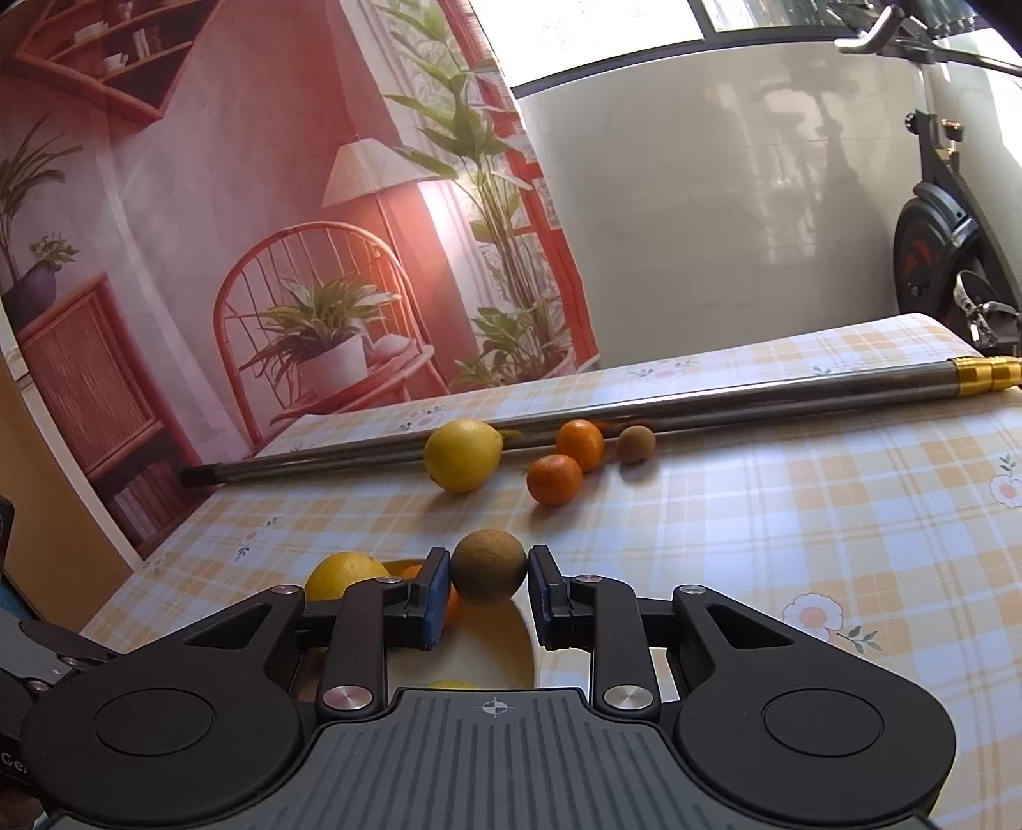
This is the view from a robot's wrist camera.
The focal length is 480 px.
> After rotating the photo 90 degrees clockwise, is the small brown fruit at pixel (637,442) lower or higher than the lemon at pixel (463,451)?
Options: lower | higher
lower
> Is the lemon the wrong answer to 'which is more to the left in this image, the lemon or the small brown fruit at pixel (637,442)?'
Options: no | yes
no
